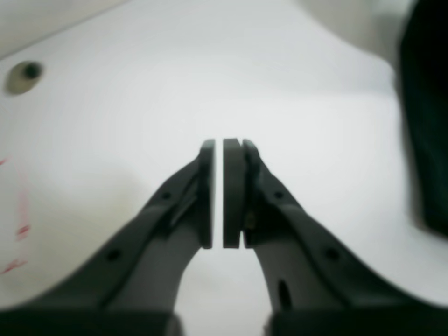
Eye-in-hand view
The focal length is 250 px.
point (351, 217) depth: 9 in
distance from camera to point (279, 161): 11 in
deeper of point (284, 13) and point (119, 191): point (284, 13)
point-to-point distance point (235, 58)–point (119, 191): 9 in
sensor-to-point (62, 18) distance: 20 in
